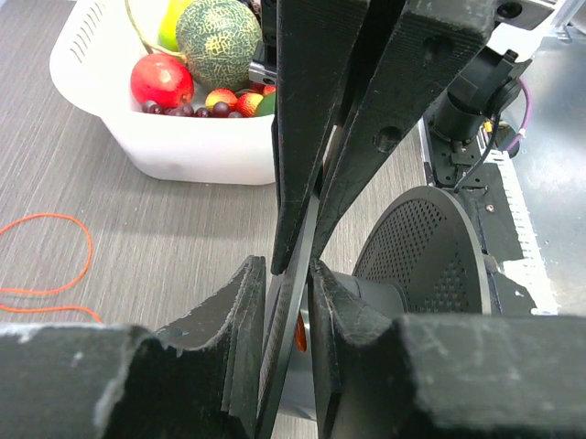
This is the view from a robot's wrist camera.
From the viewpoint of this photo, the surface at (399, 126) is 11.1 centimeters away.
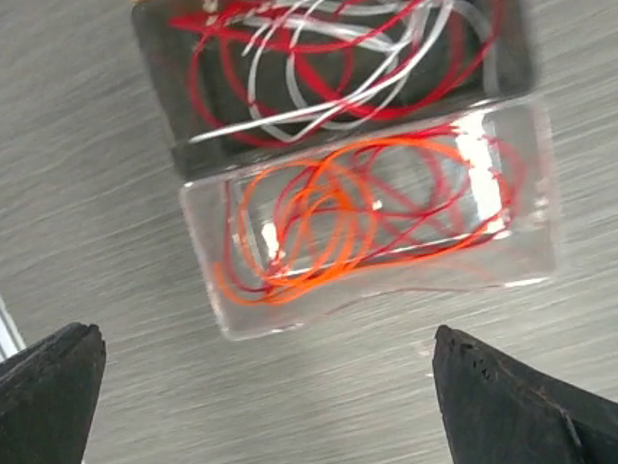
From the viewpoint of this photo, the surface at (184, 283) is 34.6 centimeters away.
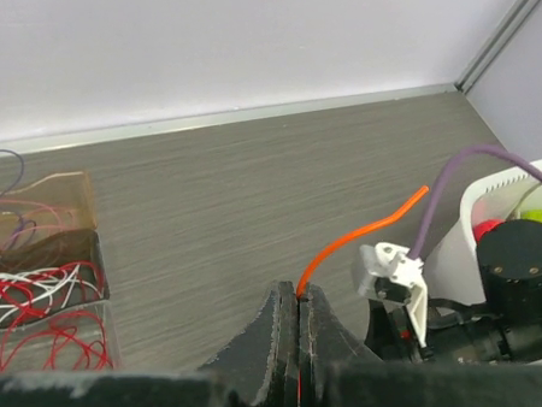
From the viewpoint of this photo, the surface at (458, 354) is 34.5 centimeters away.
